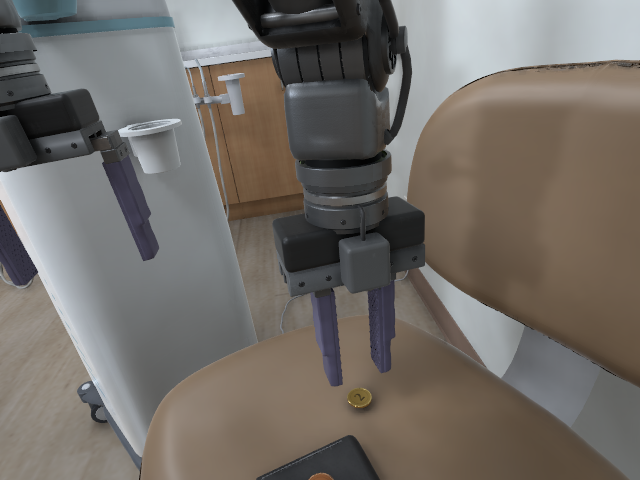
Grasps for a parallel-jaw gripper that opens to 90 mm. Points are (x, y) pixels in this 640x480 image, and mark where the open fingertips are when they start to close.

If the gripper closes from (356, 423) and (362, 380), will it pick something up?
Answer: Yes

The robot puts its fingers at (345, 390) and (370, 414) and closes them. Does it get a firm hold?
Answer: Yes

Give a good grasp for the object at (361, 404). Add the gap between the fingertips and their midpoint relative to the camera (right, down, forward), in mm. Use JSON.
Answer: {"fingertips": [[336, 402], [382, 399]], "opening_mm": 46, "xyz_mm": [40, 162, 405]}

